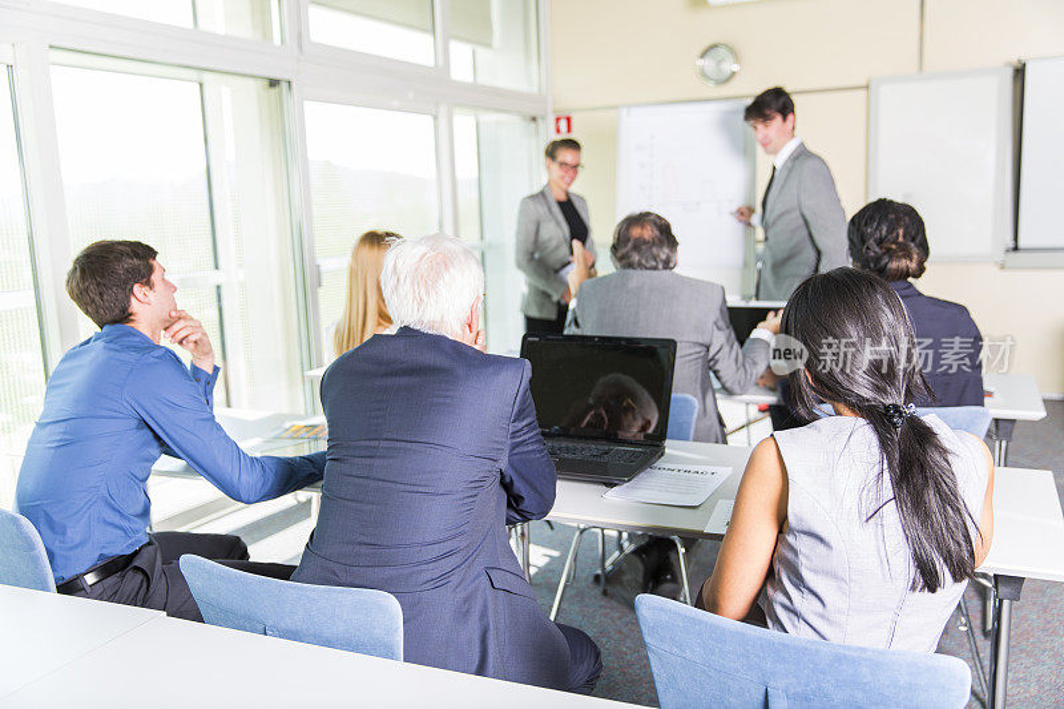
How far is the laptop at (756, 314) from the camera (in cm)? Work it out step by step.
Opposite edges: (727, 309), (784, 309)
True span ≈ 22.2 cm
Span in pixels = 784 - 727 = 57 px
Focal length ≈ 880 px
Distance from the camera = focal length * true span / span in pixels = 880 * 22.2 / 57 = 342.7 cm
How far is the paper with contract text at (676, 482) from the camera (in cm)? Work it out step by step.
Opposite edges: (604, 497), (732, 469)
True span ≈ 32.6 cm
Span in pixels = sqrt((732 - 604)^2 + (497 - 469)^2) = 131 px
Distance from the camera = focal length * true span / span in pixels = 880 * 32.6 / 131 = 219.0 cm
